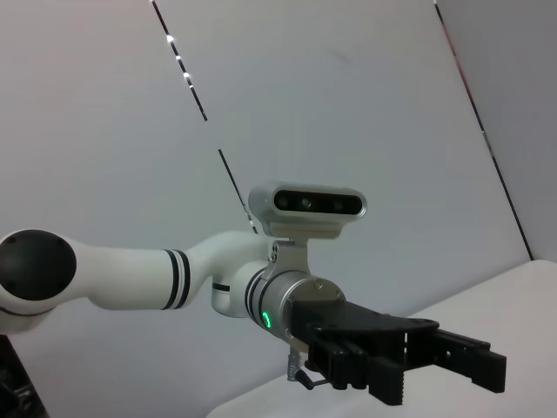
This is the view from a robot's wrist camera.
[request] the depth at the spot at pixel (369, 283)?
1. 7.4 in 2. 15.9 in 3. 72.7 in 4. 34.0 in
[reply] 4.
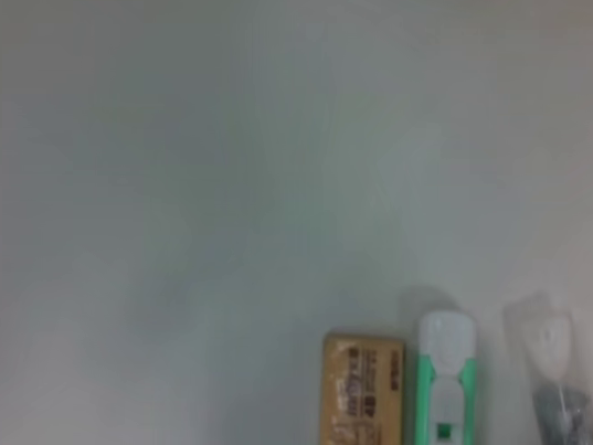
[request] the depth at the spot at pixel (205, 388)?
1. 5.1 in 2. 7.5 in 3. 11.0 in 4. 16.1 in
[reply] 2.
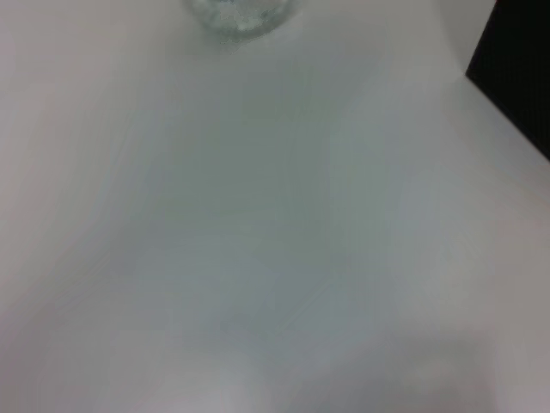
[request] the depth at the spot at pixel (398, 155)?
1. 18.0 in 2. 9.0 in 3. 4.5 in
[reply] 2.
